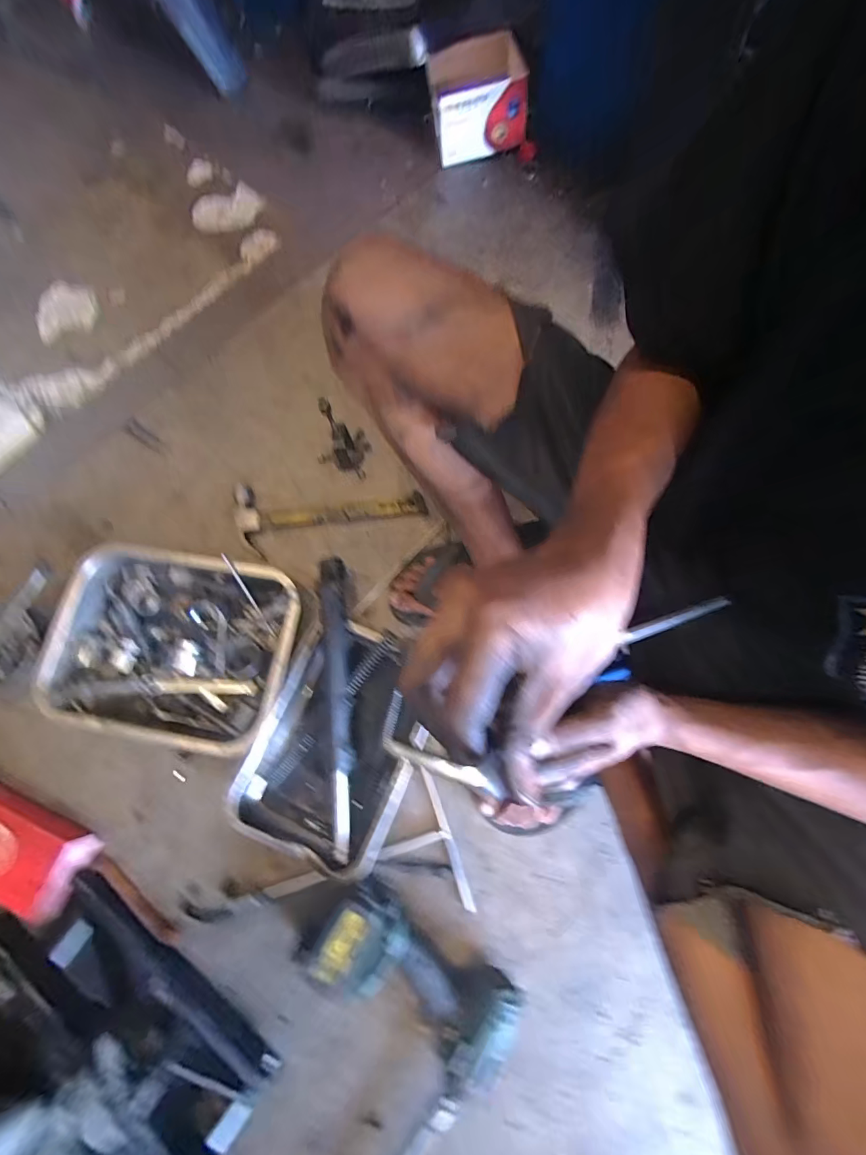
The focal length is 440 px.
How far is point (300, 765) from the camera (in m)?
0.595
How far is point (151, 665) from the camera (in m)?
0.617
